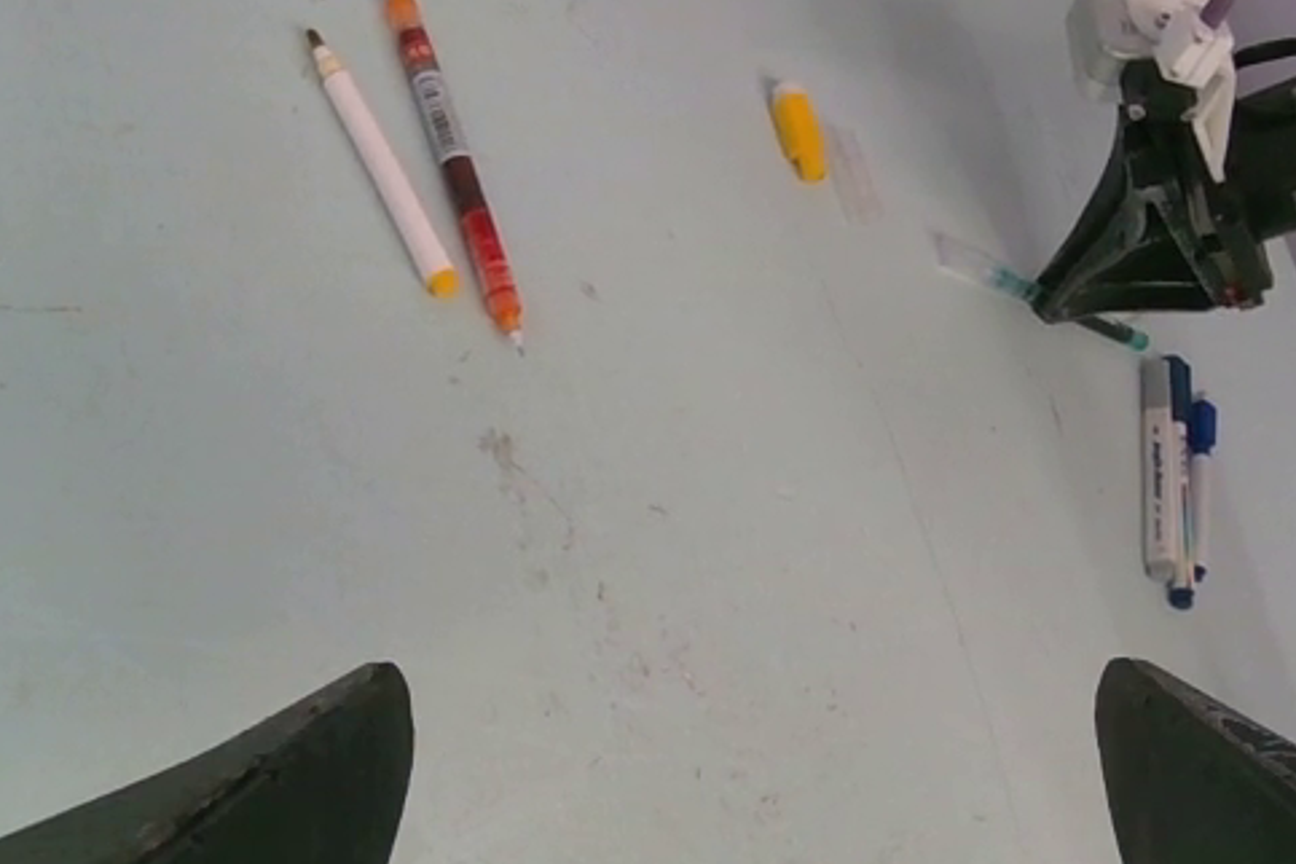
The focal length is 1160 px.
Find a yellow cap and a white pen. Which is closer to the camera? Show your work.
Yellow cap: at (792, 103), depth ≈ 46.3 cm
White pen: at (390, 175), depth ≈ 34.1 cm
Depths: 34.1 < 46.3
Closer: white pen
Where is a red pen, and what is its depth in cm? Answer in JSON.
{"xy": [406, 20], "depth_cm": 36.1}
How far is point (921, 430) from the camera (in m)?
0.467
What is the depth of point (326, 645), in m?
0.295
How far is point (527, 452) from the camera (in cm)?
34.9
